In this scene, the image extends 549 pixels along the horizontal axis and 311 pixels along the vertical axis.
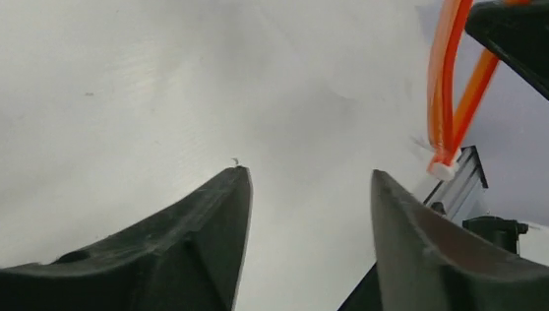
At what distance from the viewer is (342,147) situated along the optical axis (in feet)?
1.706

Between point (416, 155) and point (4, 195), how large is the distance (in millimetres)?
532

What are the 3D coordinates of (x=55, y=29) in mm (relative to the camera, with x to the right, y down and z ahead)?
(-154, -90, 314)

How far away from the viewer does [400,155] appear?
0.612 m

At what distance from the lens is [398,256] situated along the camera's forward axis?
88 millimetres

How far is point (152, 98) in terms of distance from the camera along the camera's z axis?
14.08 inches

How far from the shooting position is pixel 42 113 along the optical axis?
303mm

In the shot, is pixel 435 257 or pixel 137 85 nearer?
pixel 435 257

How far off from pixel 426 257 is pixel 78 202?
288 millimetres

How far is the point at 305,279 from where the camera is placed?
0.449 metres

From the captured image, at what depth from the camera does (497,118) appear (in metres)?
0.750

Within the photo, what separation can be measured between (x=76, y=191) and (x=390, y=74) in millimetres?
462

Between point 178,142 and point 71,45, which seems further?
point 178,142

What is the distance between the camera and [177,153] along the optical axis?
0.368 meters

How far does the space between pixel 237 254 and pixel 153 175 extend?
233mm

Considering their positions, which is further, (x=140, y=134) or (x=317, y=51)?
(x=317, y=51)

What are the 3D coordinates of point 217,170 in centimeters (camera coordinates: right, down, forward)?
(-4.9, 1.3, 39.2)

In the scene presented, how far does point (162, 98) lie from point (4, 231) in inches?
5.67

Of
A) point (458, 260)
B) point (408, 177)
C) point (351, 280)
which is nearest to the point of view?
point (458, 260)

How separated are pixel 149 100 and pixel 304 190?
191 mm

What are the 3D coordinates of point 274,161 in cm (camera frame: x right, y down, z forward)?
(0.1, 0.6, 44.0)

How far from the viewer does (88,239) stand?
1.026 ft

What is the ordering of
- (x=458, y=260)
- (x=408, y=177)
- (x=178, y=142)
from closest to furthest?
(x=458, y=260) < (x=178, y=142) < (x=408, y=177)
